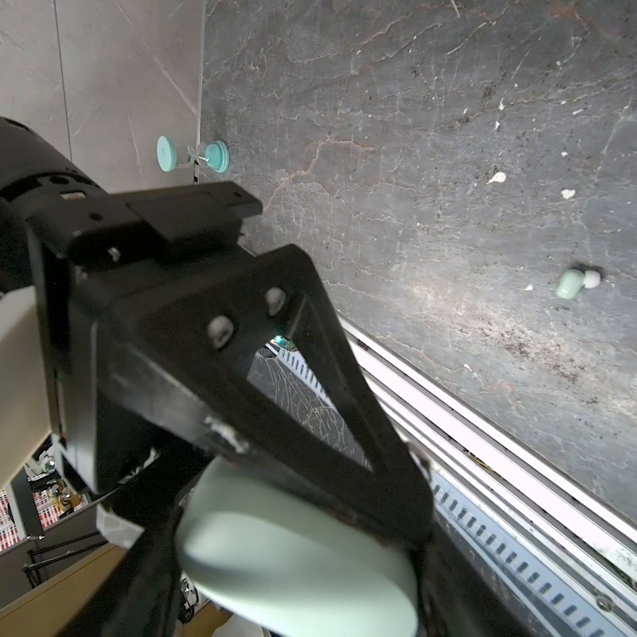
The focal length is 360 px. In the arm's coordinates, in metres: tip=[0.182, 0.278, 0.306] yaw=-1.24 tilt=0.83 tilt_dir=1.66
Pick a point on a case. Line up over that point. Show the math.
Case: pixel (292, 556)
Where the gripper would land: (292, 523)
Error right in the image: about 0.012 m
Error up in the image: about 0.007 m (measured parallel to the ground, though from here the point appears below the landing spot)
Image right, in the arm's axes = (cos(yaw), sin(yaw)) = (cos(-1.24), sin(-1.24)) = (0.325, -0.946)
Image up, in the arm's axes = (-sin(yaw), cos(yaw)) = (0.946, 0.325)
Move = error right * image right + error up * image up = 0.012 * (0.325, -0.946) + 0.007 * (0.946, 0.325) = (0.011, -0.009) m
Goal = tip + move = (0.182, 0.278) + (0.011, -0.009) = (0.193, 0.269) m
Length of the move = sqrt(0.011^2 + (-0.009)^2) = 0.014 m
Already lined up (within 0.02 m)? 0.014 < 0.02, so yes
